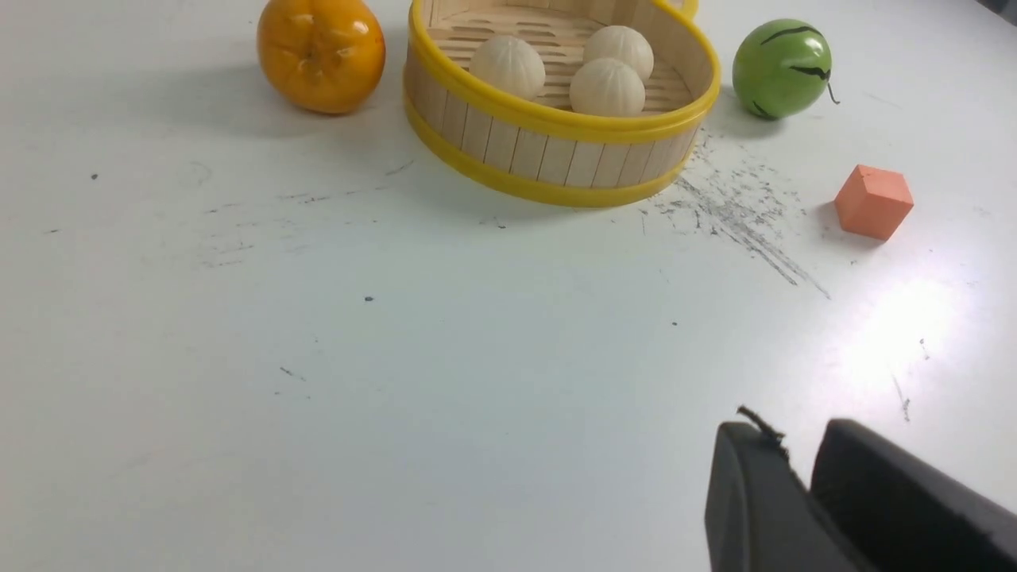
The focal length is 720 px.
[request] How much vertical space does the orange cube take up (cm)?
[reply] about 3.5 centimetres
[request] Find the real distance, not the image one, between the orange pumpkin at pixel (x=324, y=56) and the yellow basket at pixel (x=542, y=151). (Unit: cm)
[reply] about 14.8 centimetres
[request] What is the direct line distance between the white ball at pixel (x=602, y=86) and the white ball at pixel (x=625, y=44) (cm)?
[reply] about 5.7 centimetres
